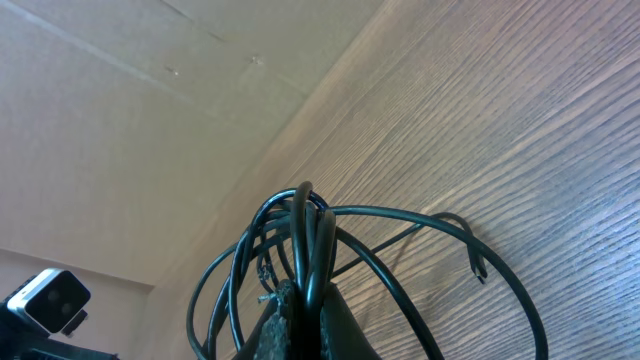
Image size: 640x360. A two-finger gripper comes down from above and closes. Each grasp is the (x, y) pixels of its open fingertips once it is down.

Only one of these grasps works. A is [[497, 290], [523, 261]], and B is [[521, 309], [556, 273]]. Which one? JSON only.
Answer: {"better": "A", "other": "off_balance"}

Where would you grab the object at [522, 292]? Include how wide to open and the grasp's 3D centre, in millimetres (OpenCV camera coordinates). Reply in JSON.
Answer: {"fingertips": [[472, 267], [499, 234]], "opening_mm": 31, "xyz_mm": [124, 54, 236]}

